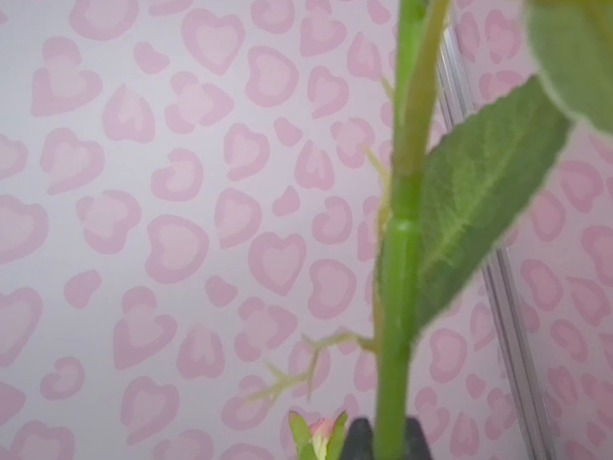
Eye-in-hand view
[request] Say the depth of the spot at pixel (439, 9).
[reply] About 6.6 cm.
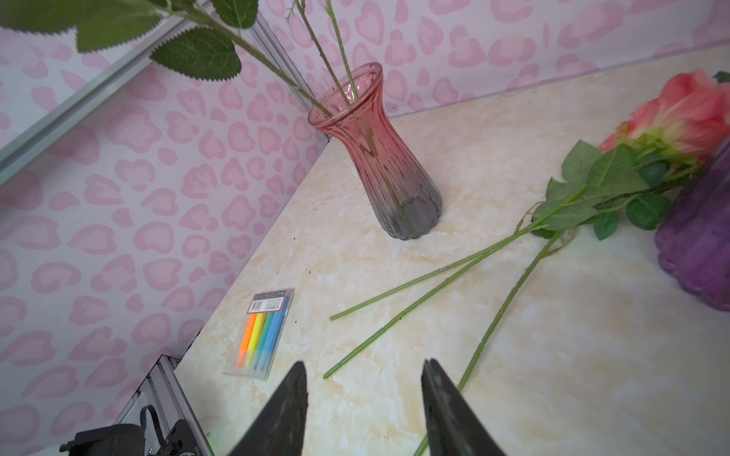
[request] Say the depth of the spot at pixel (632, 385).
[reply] About 20.3 cm.
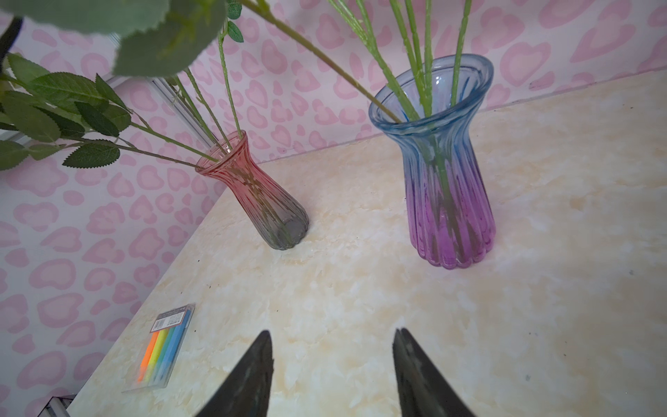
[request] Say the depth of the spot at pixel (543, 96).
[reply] About 44.6 cm.
